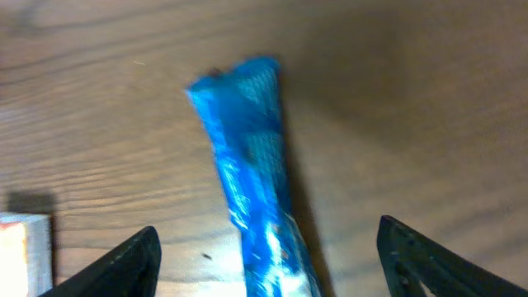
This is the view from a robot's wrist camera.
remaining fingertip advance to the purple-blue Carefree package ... 84 mm
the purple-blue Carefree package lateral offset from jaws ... left by 17 mm
